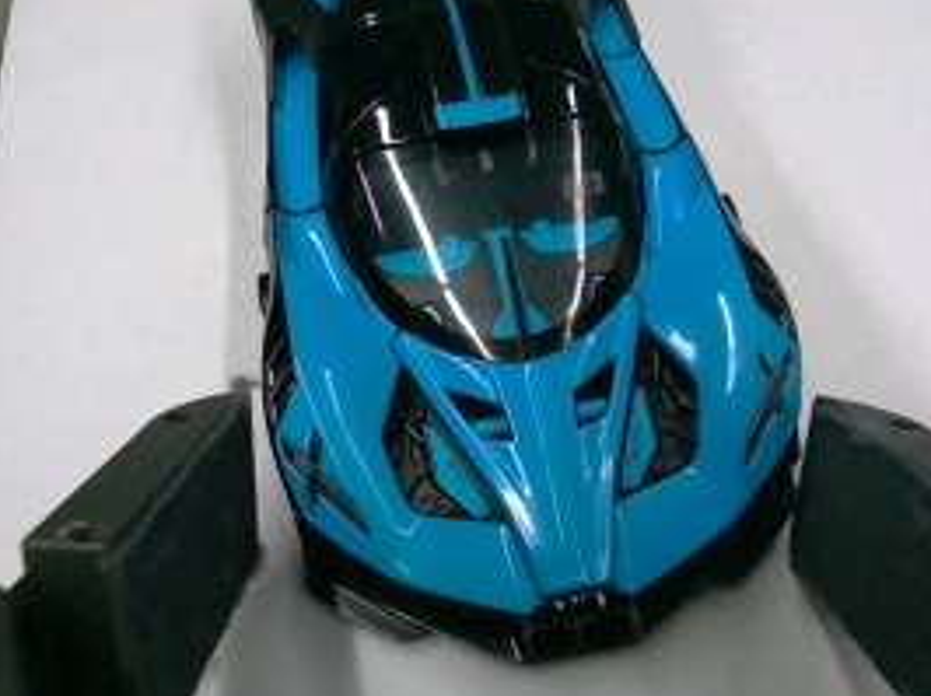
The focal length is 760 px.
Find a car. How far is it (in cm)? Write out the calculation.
Pixel: (530, 354)
Opposite edges: (268, 315), (785, 298)
Span in the image = sqrt((785 - 268)**2 + (315 - 298)**2) = 517 px
True span ~ 6.0 cm
Depth = focal length * true span / span in the image = 760 * 6.0 / 517 = 8.8 cm
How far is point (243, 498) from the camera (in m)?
0.09
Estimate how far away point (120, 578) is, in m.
0.06
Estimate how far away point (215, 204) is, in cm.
14.5
